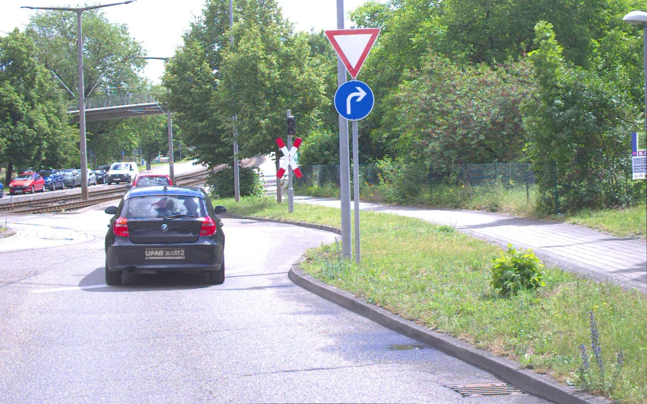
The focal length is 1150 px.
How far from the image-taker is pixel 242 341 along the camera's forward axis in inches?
444

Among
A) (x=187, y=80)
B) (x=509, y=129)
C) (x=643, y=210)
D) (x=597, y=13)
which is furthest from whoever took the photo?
(x=187, y=80)

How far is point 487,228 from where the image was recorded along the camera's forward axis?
25.7 meters

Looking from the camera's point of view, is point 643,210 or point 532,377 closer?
point 532,377

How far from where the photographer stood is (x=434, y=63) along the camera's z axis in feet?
139

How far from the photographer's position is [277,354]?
1041cm

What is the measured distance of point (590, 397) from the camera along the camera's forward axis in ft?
25.3

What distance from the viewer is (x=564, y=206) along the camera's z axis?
26.8m

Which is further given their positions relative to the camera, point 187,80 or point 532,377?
point 187,80

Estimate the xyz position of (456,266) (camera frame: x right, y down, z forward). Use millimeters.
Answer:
(1879, 949, 16088)

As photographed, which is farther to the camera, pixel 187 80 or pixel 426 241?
pixel 187 80

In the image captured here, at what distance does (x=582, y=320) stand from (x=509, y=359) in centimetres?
161

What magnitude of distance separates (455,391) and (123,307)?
21.9ft

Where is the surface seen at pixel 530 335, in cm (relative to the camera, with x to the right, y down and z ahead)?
(180, 117, 995)

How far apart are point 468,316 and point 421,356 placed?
51.9 inches

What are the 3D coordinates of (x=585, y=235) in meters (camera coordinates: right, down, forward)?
(5.00, 0.71, 21.86)

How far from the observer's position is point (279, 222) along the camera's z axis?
114 ft

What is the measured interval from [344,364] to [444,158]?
25.1 meters

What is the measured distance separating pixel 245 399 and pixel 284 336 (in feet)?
10.6

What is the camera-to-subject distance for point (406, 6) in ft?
154

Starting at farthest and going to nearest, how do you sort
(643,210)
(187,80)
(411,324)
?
(187,80) > (643,210) > (411,324)

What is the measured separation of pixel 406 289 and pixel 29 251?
37.7ft

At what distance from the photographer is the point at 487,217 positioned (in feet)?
96.8
